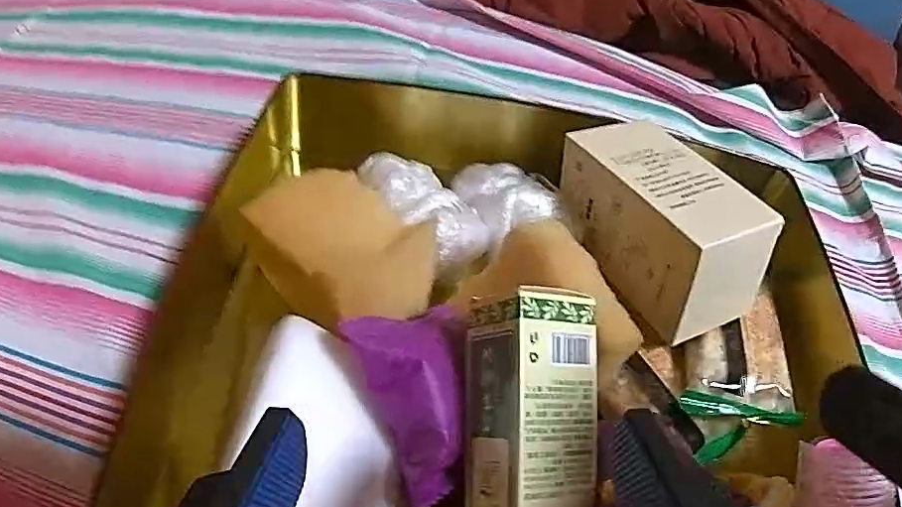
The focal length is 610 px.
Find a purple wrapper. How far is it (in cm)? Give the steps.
Pixel: (412, 396)
Edge pixels: (396, 319), (458, 478)
Span in the image = √((458 - 396)² + (478 - 319)²) = 171 px
True span ≈ 5.5 cm
Depth = focal length · true span / span in the image = 610 · 5.5 / 171 = 19.6 cm
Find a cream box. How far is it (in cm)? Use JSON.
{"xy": [670, 227], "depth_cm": 22.1}
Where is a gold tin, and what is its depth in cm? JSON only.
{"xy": [372, 103], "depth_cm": 29.7}
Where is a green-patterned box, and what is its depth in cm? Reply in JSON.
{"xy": [536, 406], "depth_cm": 16.9}
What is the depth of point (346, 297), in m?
0.206
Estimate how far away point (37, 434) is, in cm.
20.0
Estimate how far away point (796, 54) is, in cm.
54.7
